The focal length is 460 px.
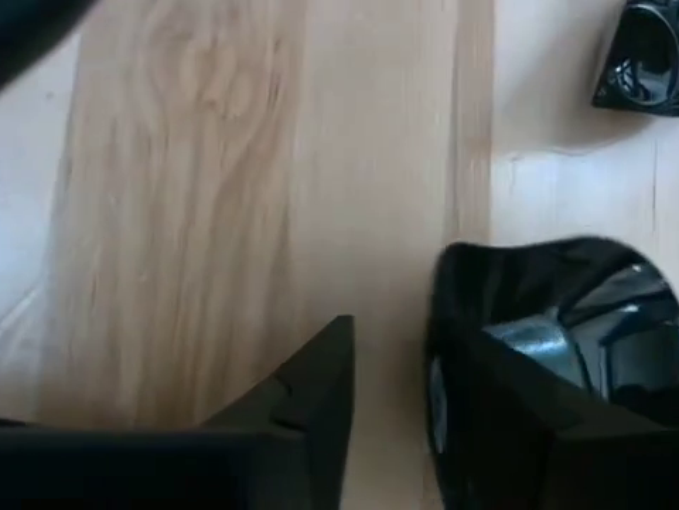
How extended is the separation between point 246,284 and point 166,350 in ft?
0.069

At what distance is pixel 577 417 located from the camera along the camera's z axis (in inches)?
2.33

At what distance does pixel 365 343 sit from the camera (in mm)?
111

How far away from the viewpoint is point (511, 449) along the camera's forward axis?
6.8 centimetres

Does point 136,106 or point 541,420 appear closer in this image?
point 541,420

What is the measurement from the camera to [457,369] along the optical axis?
9.1 cm

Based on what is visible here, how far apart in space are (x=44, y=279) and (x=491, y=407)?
0.084 metres

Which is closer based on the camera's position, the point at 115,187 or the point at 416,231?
the point at 115,187

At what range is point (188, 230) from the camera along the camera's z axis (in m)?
0.097

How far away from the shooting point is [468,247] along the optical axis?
4.78 inches

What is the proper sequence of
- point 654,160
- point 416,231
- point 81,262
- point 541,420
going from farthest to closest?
point 654,160 > point 416,231 > point 81,262 > point 541,420

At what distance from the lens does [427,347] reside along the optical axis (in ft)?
0.382

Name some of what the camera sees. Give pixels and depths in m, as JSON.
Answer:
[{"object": "squarish black dish", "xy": [567, 340], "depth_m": 0.103}]

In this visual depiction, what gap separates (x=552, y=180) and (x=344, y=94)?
71 millimetres

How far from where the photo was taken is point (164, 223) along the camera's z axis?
9.6cm

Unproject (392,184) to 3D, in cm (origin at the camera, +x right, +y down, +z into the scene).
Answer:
(1.4, -1.8, 11.7)

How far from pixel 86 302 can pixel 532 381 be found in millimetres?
82

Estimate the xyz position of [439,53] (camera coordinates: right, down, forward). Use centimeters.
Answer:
(2.8, -5.6, 12.5)
